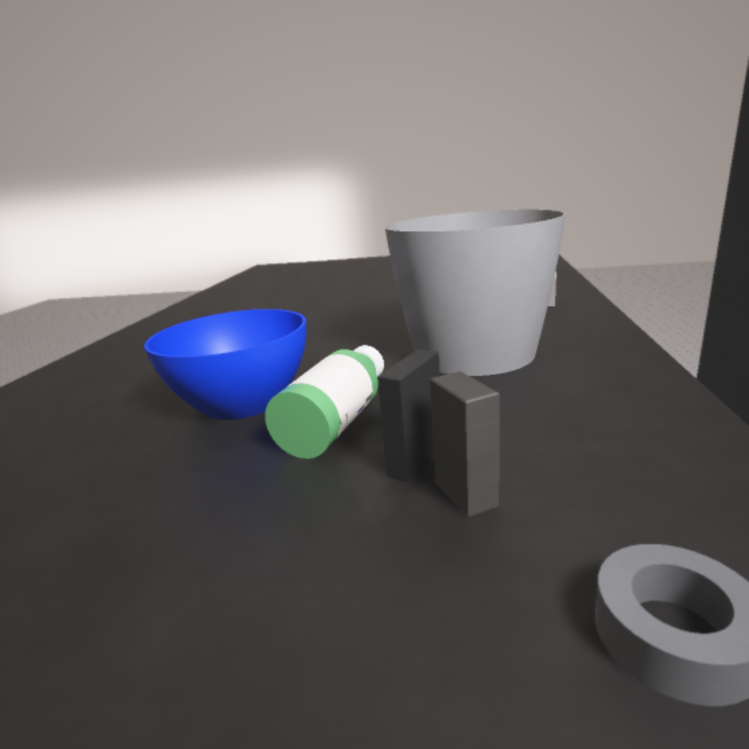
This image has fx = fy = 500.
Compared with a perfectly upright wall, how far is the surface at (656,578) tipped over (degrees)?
approximately 0°
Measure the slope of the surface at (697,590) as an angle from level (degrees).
approximately 90°
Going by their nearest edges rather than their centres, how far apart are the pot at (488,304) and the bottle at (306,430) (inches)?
approximately 2in
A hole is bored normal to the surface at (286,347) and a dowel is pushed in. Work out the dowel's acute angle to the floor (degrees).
approximately 8°
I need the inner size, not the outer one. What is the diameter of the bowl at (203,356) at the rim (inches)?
approximately 5in
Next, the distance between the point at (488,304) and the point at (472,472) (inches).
approximately 7in
